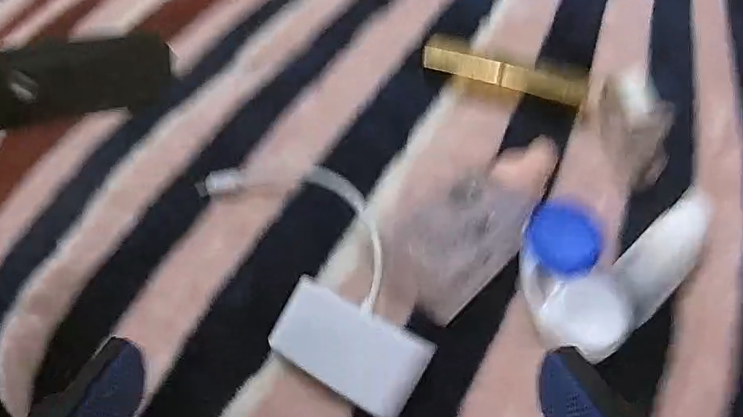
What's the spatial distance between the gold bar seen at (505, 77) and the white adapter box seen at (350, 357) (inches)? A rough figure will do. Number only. 6
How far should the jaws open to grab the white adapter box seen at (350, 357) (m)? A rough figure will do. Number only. 0.03
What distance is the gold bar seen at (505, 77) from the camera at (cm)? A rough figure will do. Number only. 23
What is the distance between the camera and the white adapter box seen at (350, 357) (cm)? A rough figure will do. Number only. 15
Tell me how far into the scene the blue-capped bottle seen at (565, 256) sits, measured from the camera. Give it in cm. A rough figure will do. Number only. 16
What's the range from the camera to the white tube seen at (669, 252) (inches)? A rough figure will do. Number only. 6
